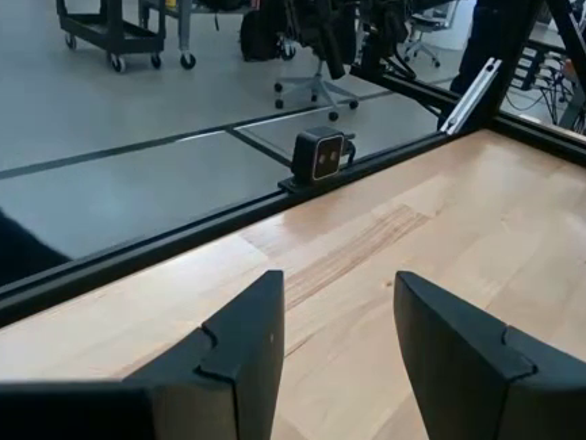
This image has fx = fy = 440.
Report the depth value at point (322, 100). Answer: 3.46 meters from the camera.
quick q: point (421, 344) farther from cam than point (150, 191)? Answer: No
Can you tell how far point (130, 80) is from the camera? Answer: Depth: 3.15 meters.
